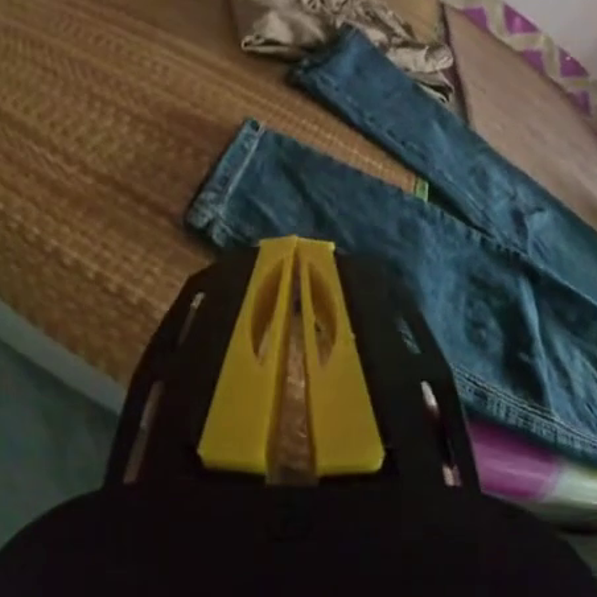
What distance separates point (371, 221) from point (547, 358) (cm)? 25.2
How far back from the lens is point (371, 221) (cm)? 31.7
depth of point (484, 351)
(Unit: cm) 31.7
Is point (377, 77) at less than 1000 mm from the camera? Yep
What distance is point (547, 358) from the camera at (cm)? 35.7
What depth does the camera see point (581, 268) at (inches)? 19.9
